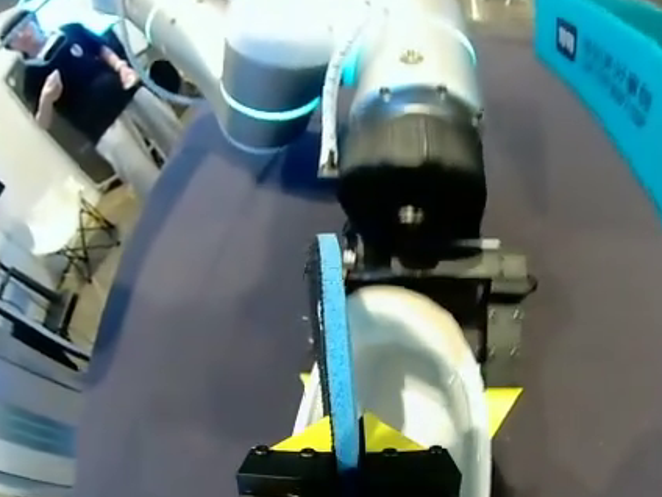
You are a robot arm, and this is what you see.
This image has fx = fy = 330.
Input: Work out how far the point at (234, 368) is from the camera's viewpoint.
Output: 10 in.
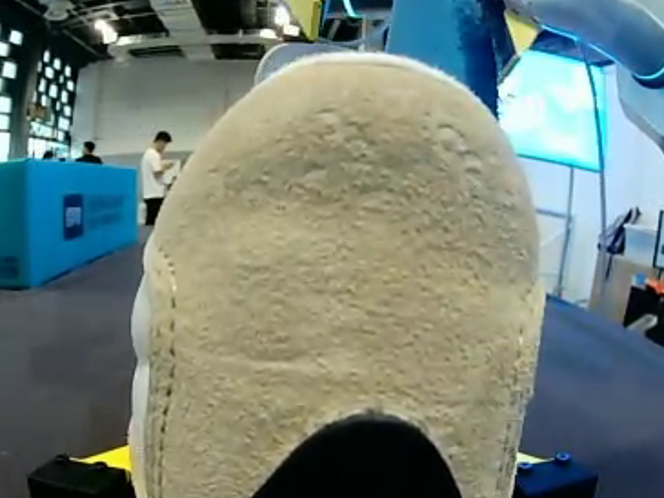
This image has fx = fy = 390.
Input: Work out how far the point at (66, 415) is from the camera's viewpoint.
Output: 5 in.
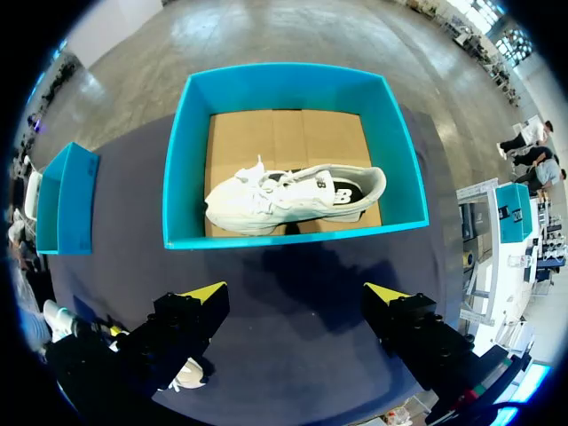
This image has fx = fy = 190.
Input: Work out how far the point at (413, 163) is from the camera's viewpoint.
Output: 10 in.
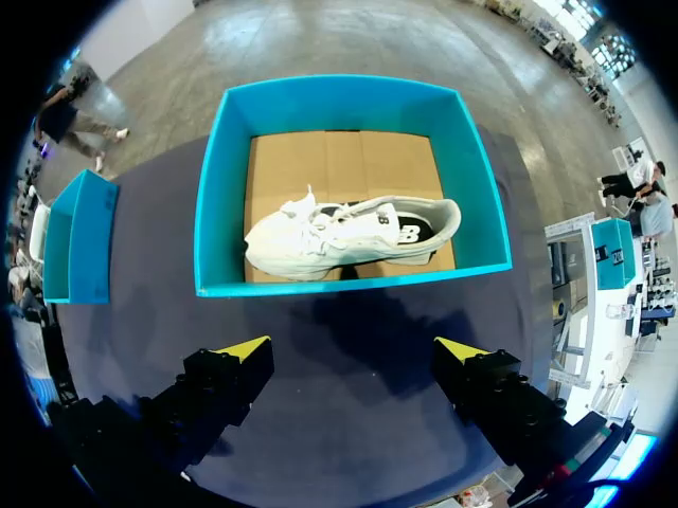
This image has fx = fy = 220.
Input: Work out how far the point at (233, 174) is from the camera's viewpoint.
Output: 11 in.
